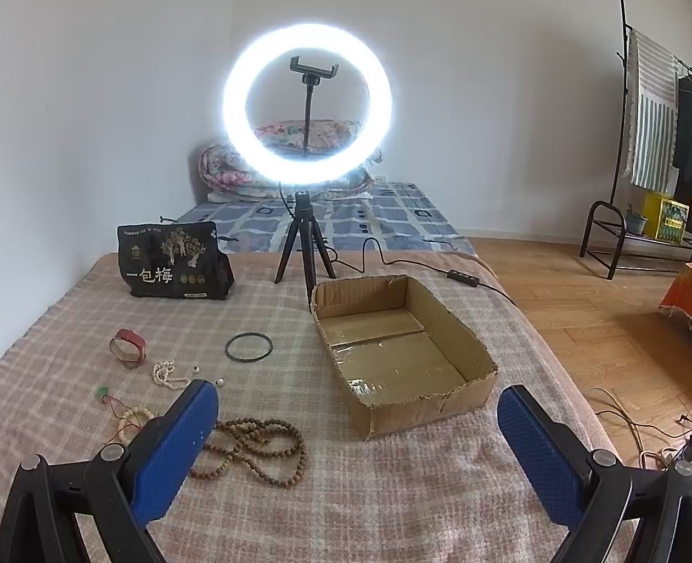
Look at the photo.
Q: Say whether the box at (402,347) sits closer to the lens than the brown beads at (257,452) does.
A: no
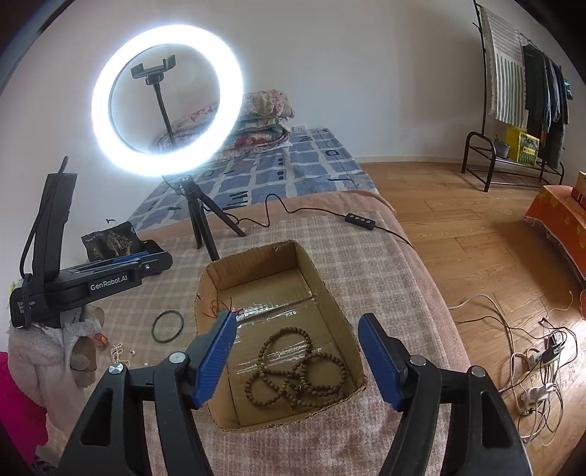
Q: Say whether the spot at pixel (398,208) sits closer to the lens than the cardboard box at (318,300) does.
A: no
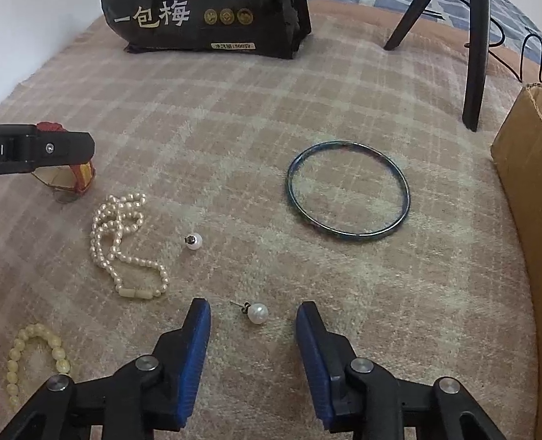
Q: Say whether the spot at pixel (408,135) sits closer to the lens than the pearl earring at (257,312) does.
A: no
